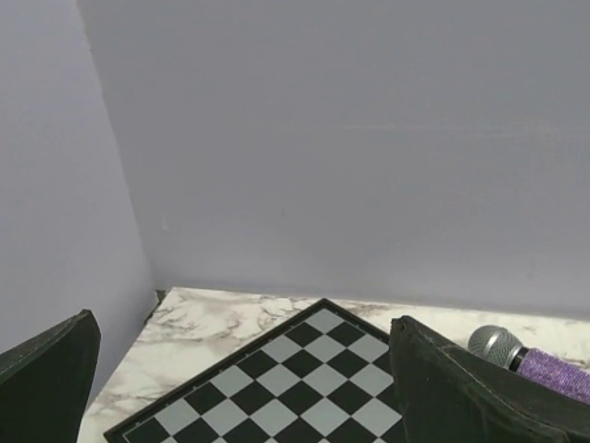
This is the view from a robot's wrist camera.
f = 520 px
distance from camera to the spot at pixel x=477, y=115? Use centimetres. Roughly 56.0 cm.
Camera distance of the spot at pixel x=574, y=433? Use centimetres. I'd say 6.6 cm.
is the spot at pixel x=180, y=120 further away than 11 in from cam yes
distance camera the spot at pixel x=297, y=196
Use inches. Estimated at 25.7 in.
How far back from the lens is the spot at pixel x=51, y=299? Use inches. It's 21.4 in away.
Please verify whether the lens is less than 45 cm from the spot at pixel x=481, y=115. no
